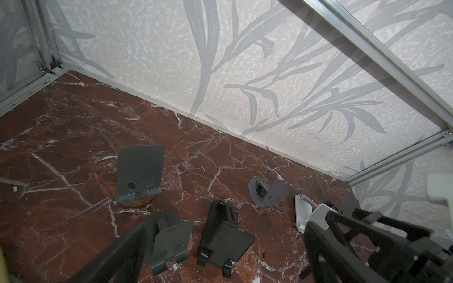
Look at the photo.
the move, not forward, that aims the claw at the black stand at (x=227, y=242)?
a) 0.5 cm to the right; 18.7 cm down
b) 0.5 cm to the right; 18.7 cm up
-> a
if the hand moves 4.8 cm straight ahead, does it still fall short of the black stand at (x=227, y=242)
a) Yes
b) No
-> a
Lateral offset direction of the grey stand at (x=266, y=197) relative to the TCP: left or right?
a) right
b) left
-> a
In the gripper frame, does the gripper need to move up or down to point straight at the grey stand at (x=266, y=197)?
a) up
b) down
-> b
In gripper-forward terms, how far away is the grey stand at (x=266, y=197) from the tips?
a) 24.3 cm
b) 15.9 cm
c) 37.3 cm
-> a
